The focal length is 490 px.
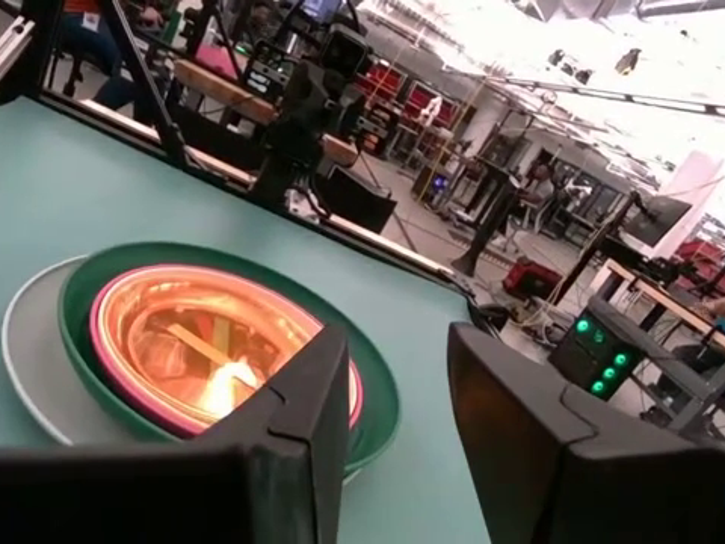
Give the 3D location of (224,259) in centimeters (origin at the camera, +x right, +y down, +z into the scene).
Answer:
(-12.9, -1.2, 45.4)

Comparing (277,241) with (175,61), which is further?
(175,61)

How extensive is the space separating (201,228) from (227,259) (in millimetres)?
156

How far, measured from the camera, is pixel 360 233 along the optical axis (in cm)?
87.6

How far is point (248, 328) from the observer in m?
0.396

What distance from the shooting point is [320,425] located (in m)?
0.066

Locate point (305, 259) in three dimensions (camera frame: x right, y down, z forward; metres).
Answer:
(-0.078, -0.018, 0.672)

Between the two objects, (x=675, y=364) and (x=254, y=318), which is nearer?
(x=254, y=318)

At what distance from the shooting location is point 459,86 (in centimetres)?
522.4

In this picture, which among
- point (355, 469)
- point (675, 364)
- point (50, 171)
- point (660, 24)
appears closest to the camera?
point (355, 469)

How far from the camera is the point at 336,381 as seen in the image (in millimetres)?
79

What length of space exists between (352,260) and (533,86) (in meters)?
5.100

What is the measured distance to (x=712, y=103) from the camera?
4520 millimetres

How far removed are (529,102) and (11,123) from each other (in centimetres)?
531.3

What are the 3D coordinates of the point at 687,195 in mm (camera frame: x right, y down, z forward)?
(2798, -655, 4250)

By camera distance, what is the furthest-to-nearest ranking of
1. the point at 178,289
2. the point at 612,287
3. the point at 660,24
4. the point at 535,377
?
the point at 660,24 > the point at 612,287 > the point at 178,289 > the point at 535,377

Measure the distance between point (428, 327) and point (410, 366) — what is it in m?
0.141

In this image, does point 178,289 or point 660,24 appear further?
point 660,24

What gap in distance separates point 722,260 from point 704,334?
91.0 cm

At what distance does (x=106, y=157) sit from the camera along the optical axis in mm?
640

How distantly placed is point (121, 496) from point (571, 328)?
13.900ft

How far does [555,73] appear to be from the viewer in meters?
5.081

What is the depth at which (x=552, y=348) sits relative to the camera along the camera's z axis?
421.4 centimetres
